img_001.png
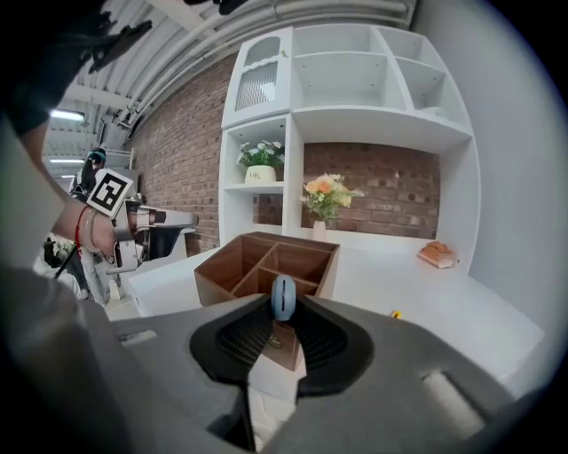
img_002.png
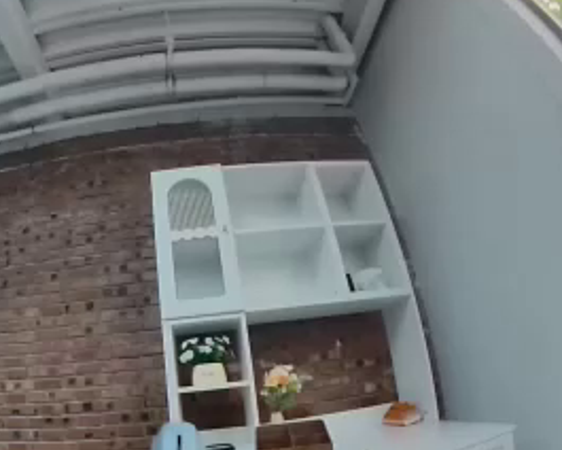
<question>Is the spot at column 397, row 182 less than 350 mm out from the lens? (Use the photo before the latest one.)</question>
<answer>No.</answer>
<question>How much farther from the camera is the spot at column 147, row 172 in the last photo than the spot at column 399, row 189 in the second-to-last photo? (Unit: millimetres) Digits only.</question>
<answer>1148</answer>
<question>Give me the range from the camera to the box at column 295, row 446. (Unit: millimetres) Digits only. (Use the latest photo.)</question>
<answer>669</answer>
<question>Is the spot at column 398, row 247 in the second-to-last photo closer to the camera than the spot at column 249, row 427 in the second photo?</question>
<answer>Yes.</answer>
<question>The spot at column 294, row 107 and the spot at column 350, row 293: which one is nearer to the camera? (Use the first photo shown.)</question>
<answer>spot at column 350, row 293</answer>
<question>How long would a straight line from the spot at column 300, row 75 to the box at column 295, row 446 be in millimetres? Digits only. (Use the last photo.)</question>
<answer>1837</answer>
